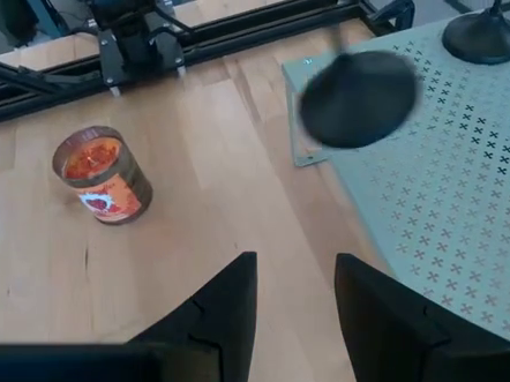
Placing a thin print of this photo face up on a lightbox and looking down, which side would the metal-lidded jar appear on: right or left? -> left
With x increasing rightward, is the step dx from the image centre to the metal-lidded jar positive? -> no
